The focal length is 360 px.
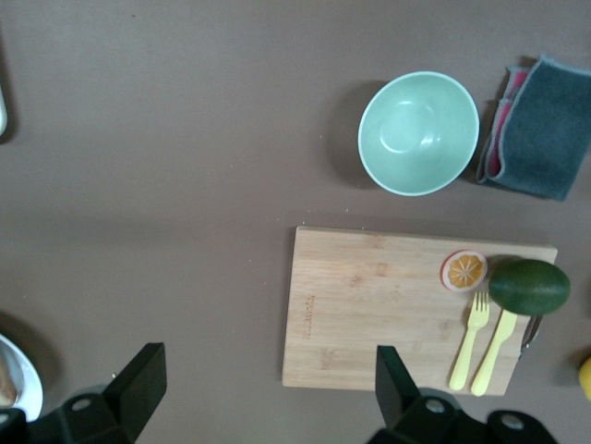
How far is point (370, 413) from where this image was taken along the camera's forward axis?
0.540 meters

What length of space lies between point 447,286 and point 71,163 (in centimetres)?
47.2

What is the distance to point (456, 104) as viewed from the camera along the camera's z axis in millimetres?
350

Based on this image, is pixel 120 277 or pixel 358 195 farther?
pixel 120 277

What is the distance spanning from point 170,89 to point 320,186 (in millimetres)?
195

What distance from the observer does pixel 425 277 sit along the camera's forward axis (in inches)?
17.61

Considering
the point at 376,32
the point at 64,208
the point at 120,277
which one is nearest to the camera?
the point at 376,32

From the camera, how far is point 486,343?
0.485 m

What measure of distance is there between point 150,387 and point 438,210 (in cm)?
38.3

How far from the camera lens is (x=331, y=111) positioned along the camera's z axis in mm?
391

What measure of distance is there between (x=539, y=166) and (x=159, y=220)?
442 mm

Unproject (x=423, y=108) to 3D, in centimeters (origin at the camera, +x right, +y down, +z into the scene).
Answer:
(13.2, -12.1, 37.4)

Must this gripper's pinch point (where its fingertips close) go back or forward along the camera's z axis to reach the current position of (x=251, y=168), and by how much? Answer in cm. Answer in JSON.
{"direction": "forward", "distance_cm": 24.7}

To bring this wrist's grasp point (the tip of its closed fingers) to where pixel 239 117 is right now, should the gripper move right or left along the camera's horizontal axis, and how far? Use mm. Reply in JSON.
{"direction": "left", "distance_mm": 53}

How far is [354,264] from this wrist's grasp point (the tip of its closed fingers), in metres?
0.286

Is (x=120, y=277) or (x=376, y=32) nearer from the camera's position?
(x=376, y=32)

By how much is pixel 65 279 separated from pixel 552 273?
0.585 metres

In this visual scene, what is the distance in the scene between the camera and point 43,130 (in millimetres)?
390

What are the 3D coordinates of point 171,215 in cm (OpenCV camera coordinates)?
(-15.1, -0.9, 42.7)

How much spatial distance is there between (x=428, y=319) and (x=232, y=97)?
1.203 ft

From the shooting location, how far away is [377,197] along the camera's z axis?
426 mm

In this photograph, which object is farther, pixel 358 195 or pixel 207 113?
pixel 358 195

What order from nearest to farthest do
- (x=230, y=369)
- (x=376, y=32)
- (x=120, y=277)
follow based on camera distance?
(x=376, y=32), (x=120, y=277), (x=230, y=369)

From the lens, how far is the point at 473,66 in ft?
1.246

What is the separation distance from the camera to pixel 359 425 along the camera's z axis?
1.798ft

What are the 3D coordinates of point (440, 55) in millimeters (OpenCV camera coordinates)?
(151, -178, 375)

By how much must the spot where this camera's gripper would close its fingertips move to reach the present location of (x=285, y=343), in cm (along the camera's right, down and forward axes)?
(-0.5, 10.1, 31.5)
